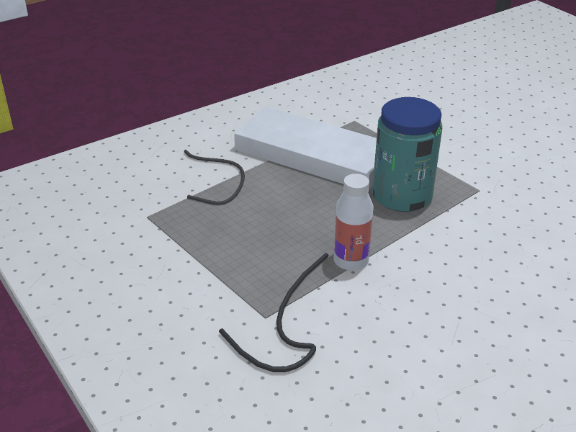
How far off is the jar at (407, 153) from whoever took this picture? In millimetres, please. Answer in a sentence.
Answer:
The camera sees the jar at (407, 153) at a depth of 1038 millimeters.
quick check: the point at (500, 276) or the point at (327, 24) closer to cam? Answer in a sentence.
Answer:
In the depth comparison of the point at (500, 276) and the point at (327, 24), the closer one is the point at (500, 276).
Guess how far the bottle at (353, 224) is from the lens. In millimetres, please. Answer in a sentence.
Answer:
From the lens, the bottle at (353, 224) is about 959 millimeters away.
Of the point at (284, 73) and the point at (517, 373), which one is farther from the camera? Answer in a sentence.
Answer:
Comparing the point at (284, 73) and the point at (517, 373), the more distant object is the point at (284, 73).
What's the range from the camera to the point at (341, 222)? In millimetres, please. Answer in a sentence.
Answer:
The camera's distance to the point at (341, 222) comes out to 967 millimeters.
